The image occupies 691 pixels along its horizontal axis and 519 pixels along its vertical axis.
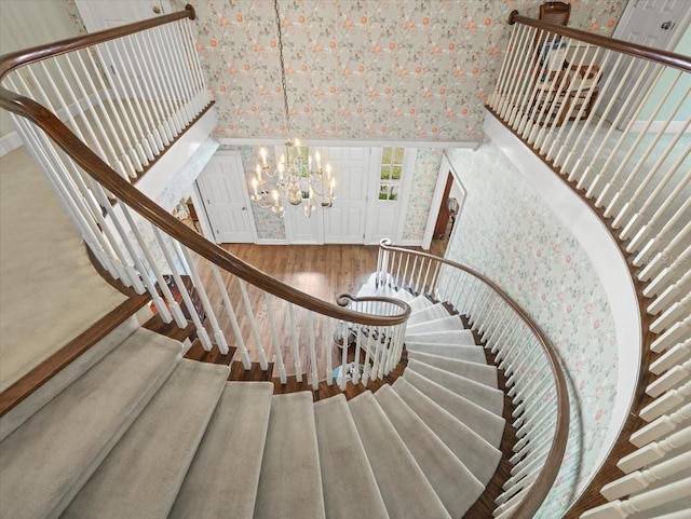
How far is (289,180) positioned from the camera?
9.52 feet

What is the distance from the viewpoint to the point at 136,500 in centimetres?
113

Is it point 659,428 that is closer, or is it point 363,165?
point 659,428

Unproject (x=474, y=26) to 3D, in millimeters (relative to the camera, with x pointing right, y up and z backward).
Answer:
(1312, 2372, -3352)

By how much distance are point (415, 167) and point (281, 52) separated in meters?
2.93

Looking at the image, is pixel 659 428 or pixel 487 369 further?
pixel 487 369

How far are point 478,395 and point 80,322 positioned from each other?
110 inches

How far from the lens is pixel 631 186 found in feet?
7.57

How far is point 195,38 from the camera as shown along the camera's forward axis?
344 cm

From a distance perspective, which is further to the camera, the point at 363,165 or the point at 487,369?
the point at 363,165

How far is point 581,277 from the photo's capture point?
239cm

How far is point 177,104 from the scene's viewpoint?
3.14 m

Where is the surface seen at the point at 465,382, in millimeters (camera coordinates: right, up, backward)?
(1040, -1064, -2848)

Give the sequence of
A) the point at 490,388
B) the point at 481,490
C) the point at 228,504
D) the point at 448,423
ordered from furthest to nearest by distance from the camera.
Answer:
1. the point at 490,388
2. the point at 448,423
3. the point at 481,490
4. the point at 228,504

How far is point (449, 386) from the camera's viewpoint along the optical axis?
2863mm

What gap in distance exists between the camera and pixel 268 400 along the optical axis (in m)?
1.66

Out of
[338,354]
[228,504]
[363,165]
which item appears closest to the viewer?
[228,504]

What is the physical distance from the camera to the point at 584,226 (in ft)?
7.07

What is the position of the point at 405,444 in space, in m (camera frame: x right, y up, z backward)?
(0.39, -1.20, -2.14)

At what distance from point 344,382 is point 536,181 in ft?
7.25

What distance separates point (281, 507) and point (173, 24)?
12.5 feet

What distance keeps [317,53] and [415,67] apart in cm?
106

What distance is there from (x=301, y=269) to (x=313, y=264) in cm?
24
